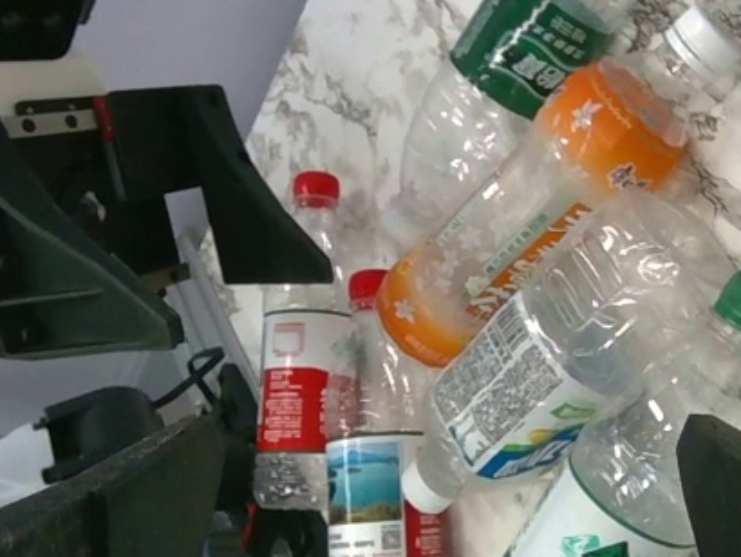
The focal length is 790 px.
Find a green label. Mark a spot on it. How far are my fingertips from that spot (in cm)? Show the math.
Where the fingertips would meet: pixel (444, 427), depth: about 14.9 cm
Green label: pixel (525, 44), depth: about 37.8 cm
Forward = object depth - fingertip depth = 37.8 - 14.9 = 22.9 cm
Right of the fingertips: about 2.8 cm
Down from the fingertips: about -15.7 cm
Straight-line distance = sqrt(forward^2 + right^2 + down^2) = sqrt(22.9^2 + 2.8^2 + (-15.7)^2) = 27.9 cm
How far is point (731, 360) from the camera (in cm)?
30.2
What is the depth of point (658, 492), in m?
0.296
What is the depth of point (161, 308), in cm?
29.2
